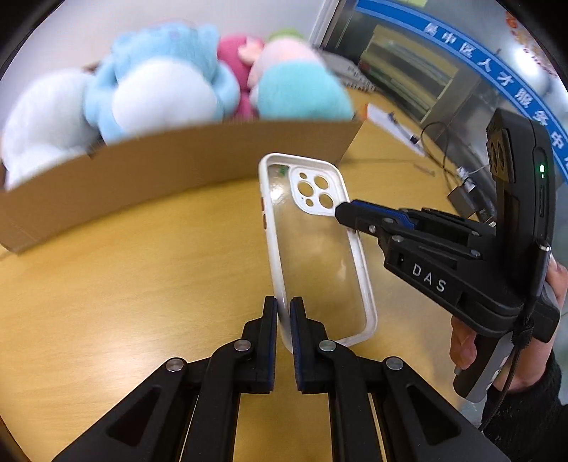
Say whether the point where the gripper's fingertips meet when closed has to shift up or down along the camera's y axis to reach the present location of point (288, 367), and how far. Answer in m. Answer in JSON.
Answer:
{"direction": "down", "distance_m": 0.061}

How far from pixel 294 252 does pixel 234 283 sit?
0.197 ft

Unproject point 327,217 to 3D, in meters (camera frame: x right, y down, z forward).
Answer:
(0.038, -0.022, 0.168)

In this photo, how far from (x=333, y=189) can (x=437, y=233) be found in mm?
97

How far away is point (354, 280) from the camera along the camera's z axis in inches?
6.09

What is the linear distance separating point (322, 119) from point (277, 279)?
0.16 metres

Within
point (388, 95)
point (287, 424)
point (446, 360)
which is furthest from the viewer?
point (388, 95)

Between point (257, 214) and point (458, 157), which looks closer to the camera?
point (257, 214)

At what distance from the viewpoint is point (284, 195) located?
0.542ft

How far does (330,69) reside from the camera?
50.1 cm

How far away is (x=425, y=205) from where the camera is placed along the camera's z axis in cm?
31.5

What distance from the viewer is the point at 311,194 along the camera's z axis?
174mm

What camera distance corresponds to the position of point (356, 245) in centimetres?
16.5

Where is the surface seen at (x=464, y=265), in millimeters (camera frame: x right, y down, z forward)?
(98, 11, 84)

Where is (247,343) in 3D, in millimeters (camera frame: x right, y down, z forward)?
(-12, 38, 79)

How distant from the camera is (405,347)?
18.4 cm

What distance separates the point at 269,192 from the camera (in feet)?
0.50

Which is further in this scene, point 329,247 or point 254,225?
point 254,225

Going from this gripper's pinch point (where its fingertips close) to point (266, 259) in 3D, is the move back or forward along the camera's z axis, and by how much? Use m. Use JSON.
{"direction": "forward", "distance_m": 0.061}

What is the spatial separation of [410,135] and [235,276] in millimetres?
589

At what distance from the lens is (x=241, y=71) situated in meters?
0.23

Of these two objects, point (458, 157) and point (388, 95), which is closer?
point (458, 157)

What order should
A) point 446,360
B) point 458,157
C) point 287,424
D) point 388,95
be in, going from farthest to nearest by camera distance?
point 388,95
point 458,157
point 446,360
point 287,424

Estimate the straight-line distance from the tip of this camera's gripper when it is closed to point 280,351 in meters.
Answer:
0.06

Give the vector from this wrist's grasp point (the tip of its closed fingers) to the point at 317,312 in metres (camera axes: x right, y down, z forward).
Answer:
(0.026, 0.009, 0.007)

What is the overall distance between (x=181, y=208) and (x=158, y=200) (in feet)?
0.09

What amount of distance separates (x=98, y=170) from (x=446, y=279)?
23.1 cm
